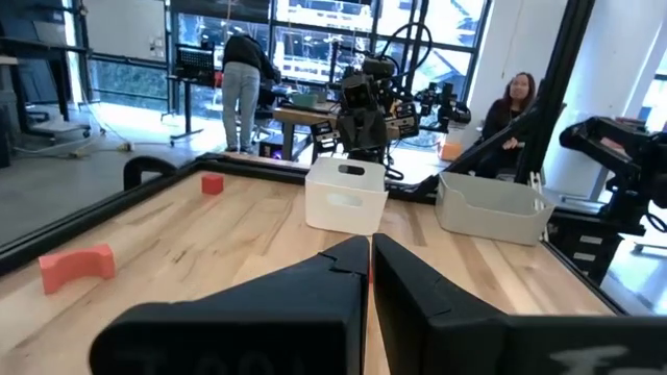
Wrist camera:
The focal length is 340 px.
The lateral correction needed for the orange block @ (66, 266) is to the left.
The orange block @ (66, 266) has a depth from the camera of 35.6 cm.
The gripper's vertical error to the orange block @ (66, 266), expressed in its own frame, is 14.2 cm down.
